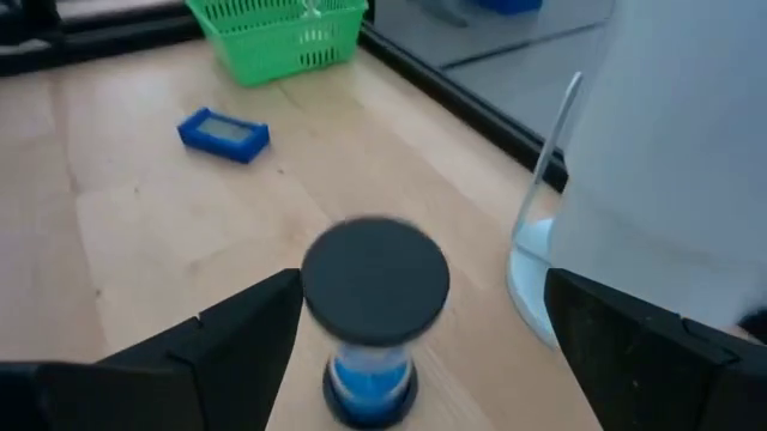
Q1. Which of the blue block @ <233, 138> or the green tray @ <272, 41> is nearest the gripper's fingertips?
A1. The blue block

Q2. how far the blue-sand hourglass @ <374, 268> from gripper fingers
A2. Around 0.019 m

